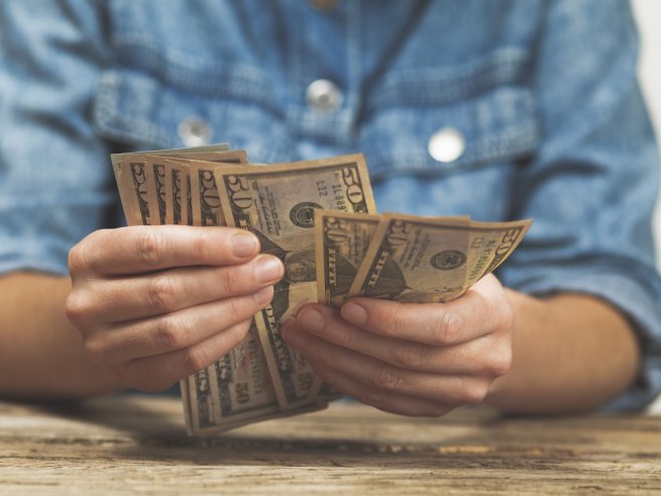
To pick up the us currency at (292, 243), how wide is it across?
It measures about 0.067 m.
